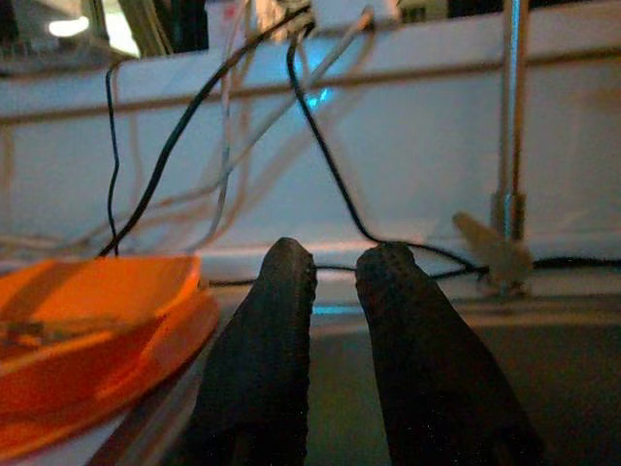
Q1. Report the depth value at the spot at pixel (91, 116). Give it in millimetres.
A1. 397 millimetres

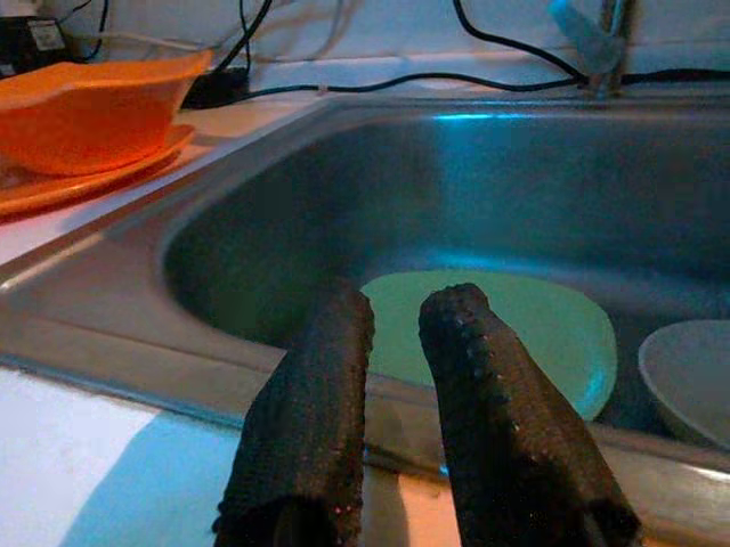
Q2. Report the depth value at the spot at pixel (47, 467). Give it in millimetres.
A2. 112 millimetres

